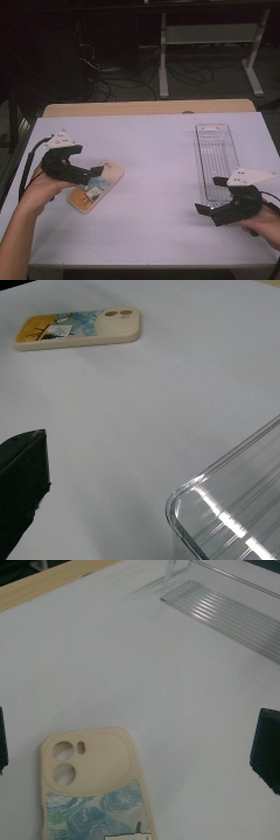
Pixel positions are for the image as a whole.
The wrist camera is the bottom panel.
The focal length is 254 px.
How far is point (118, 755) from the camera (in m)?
0.224
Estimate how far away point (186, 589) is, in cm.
41.8
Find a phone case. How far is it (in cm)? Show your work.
Pixel: (95, 784)
Endpoints: (41, 787), (143, 783)
Span in pixels = √((143 − 41)² + (787 − 783)²) = 102 px
Real span ≈ 8.3 cm
Distance = focal length × real span ÷ span in pixels = 254 × 8.3 ÷ 102 = 20.7 cm
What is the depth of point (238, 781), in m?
0.224
